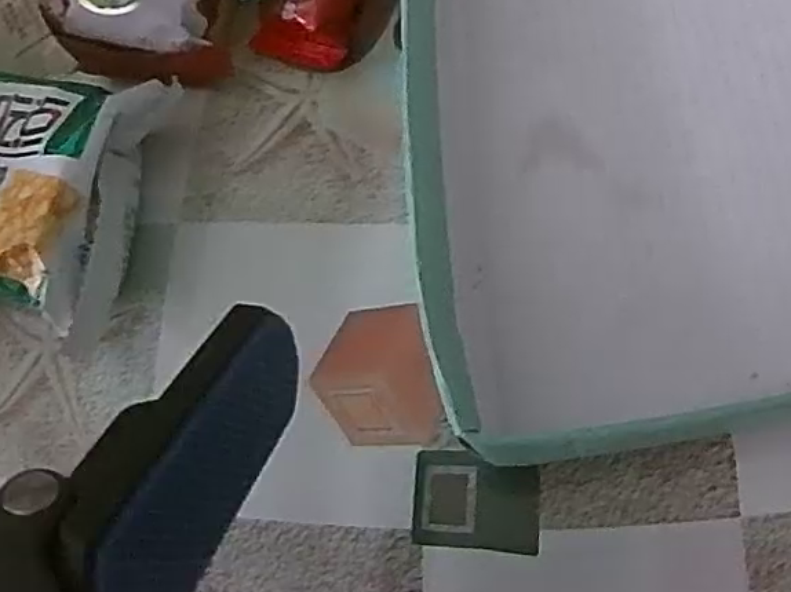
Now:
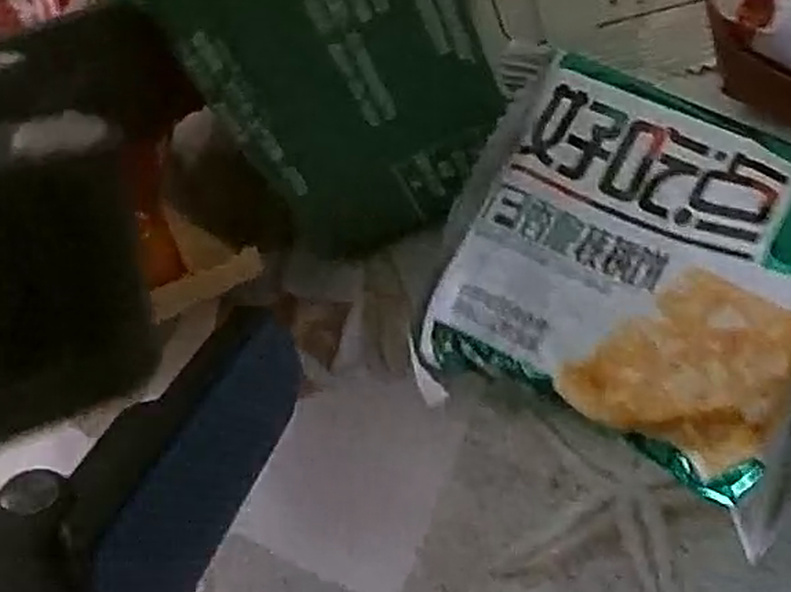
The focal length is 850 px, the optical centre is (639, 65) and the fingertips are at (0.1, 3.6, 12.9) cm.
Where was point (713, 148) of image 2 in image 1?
[34, 98]
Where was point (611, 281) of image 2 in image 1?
out of view
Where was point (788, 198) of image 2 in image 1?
[67, 113]
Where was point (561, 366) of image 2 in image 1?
out of view
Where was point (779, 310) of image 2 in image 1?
[46, 177]
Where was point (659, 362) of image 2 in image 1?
out of view
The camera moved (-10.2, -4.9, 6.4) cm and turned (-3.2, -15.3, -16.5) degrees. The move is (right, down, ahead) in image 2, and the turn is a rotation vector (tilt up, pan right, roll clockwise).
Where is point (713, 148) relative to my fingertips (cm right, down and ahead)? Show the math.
In image 1: (34, 98)
Lens distortion: too large to triangulate
Depth by eye: about 13.1 cm
Right of the camera = (x - centre x) * depth / focal length = (713 - 639) * 13.1 / 850 = 1.1 cm
Down from the camera = (y - centre y) * depth / focal length = (148 - 65) * 13.1 / 850 = 1.3 cm
Offset = (right, down, depth) - fingertips = (1.1, 1.3, 13.1) - (0.1, 3.6, 12.9) = (1.0, -2.3, 0.2) cm
If I closed now, would that point be between the fingertips? no
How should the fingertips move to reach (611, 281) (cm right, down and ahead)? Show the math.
In image 1: out of view, so can't triangulate
Depth by eye: about 11.9 cm
Right of the camera = (x - centre x) * depth / focal length = (611 - 639) * 11.9 / 850 = -0.4 cm
Down from the camera = (y - centre y) * depth / focal length = (281 - 65) * 11.9 / 850 = 3.0 cm
Offset = (right, down, depth) - fingertips = (-0.4, 3.0, 11.9) - (0.1, 3.6, 12.9) = (-0.5, -0.6, -1.0) cm
If I closed now, would that point be between the fingertips? yes
